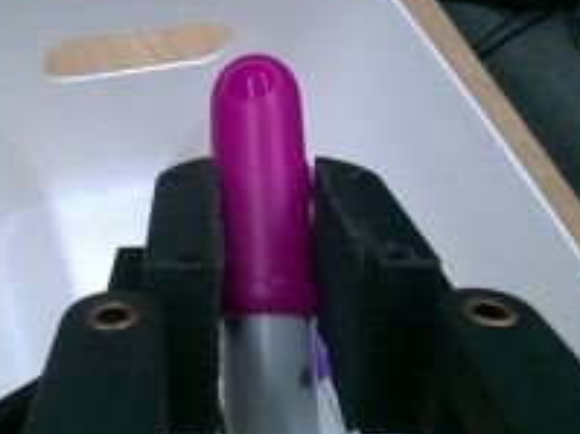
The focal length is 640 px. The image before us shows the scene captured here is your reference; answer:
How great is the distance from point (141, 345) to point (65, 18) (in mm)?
191

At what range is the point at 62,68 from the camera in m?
0.360

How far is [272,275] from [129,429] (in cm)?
4.3

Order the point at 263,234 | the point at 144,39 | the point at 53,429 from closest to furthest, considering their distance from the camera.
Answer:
the point at 53,429 → the point at 263,234 → the point at 144,39

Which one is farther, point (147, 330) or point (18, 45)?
point (18, 45)

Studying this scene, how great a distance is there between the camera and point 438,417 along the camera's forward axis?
7.6cm

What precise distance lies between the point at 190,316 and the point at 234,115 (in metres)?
0.049

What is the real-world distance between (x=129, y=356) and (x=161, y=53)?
357 mm

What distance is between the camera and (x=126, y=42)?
0.386m

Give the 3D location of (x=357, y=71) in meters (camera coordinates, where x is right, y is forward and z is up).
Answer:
(0.028, 0.276, 0.063)

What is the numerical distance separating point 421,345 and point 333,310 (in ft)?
0.044

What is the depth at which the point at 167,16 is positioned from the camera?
0.245m

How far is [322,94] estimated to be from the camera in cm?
29.5

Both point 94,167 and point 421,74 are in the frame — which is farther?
point 94,167

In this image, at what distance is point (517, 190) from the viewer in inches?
9.04

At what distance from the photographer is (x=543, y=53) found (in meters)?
1.660

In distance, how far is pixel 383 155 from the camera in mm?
279

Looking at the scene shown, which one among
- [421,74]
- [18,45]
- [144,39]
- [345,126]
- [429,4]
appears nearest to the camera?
[18,45]

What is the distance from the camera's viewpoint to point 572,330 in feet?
0.747

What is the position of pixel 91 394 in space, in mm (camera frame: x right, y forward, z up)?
(-18, 57, -16)

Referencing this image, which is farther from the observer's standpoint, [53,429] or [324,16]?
[324,16]

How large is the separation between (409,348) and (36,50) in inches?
7.82

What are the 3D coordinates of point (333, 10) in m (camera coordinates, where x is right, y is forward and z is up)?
(0.018, 0.267, 0.088)
